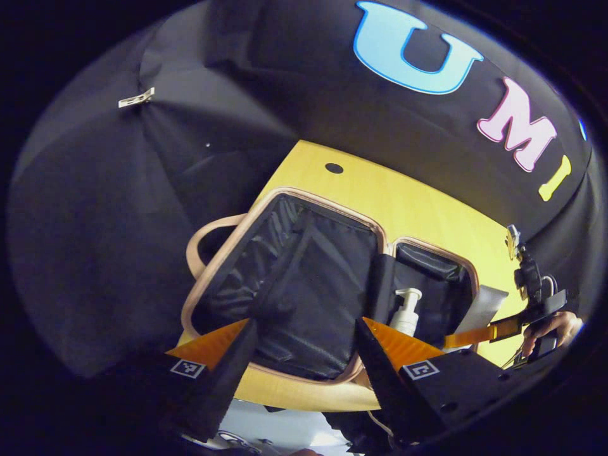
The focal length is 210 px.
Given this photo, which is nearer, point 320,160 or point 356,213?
point 356,213

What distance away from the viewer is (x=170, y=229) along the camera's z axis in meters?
0.525

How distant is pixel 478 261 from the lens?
46.1 cm

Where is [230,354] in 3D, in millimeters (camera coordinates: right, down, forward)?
(-41, 77, 85)

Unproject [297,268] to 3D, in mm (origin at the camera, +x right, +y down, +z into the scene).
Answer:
(-10, 68, 296)

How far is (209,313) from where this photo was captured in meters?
0.219

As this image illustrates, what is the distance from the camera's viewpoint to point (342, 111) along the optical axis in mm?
489

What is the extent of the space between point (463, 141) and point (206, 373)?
2.368ft

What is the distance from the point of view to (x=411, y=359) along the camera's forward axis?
7.3cm

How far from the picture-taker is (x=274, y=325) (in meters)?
0.232

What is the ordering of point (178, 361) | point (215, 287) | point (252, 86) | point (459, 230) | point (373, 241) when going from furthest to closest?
1. point (459, 230)
2. point (252, 86)
3. point (373, 241)
4. point (215, 287)
5. point (178, 361)

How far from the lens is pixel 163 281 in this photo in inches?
22.49

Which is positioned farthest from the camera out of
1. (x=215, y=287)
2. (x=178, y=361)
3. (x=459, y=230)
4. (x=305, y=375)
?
(x=459, y=230)

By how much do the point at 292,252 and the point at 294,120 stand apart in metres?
0.506

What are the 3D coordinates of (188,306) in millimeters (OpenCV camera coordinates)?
(-141, 106, 202)

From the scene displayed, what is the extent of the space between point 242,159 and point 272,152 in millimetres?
116

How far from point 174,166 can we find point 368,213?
0.568 metres

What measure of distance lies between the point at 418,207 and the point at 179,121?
29.48 inches

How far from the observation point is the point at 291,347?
0.704 ft

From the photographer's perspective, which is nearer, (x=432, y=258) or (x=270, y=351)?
(x=270, y=351)

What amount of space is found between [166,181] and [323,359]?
1.925ft

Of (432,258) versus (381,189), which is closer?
(432,258)

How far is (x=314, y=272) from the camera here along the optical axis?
29.8 centimetres
